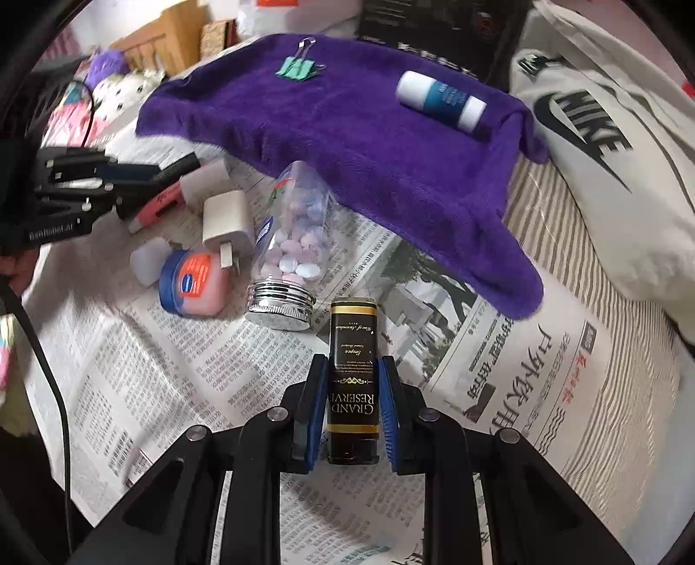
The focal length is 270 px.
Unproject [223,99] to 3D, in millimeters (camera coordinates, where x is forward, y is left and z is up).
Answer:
(201, 138, 208)

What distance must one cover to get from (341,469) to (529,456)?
8.5 cm

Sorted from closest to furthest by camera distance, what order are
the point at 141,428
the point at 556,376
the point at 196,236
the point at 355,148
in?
the point at 141,428, the point at 556,376, the point at 196,236, the point at 355,148

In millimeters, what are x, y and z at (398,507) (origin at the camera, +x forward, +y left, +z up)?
(99, -22, -103)

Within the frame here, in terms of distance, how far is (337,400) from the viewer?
10.6 cm

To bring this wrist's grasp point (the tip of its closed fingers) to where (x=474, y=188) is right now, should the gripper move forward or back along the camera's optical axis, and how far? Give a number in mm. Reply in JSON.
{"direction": "forward", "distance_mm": 25}

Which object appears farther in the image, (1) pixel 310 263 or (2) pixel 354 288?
(2) pixel 354 288

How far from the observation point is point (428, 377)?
127 millimetres

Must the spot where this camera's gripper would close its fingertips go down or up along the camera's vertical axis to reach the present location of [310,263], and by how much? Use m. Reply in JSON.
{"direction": "up", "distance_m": 0.052}

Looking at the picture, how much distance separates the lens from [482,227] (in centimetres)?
11.5

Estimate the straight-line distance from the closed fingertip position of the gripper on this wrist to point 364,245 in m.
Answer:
0.069

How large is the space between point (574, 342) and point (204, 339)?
22.3 cm

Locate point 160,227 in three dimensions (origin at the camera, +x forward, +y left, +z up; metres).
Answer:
(0.149, 0.138, 0.049)

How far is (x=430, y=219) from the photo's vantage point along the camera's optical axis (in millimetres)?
127

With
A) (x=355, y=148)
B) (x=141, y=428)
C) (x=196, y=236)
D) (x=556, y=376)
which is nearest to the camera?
(x=141, y=428)

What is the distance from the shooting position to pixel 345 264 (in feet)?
0.484

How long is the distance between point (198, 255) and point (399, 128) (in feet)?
0.589

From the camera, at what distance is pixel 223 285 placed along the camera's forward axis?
0.126 meters

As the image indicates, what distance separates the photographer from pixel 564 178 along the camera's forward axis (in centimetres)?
19.9

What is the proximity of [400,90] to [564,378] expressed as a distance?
26.2 cm

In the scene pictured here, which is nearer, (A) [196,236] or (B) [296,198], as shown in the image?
(B) [296,198]

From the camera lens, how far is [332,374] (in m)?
0.110

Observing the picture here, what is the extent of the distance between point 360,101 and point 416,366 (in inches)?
8.98

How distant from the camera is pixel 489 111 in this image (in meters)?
0.193

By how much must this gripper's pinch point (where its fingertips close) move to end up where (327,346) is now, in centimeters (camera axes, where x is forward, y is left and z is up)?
(0.1, 1.4, 1.1)

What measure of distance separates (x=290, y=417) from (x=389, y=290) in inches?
3.47

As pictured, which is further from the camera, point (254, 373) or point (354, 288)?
point (354, 288)
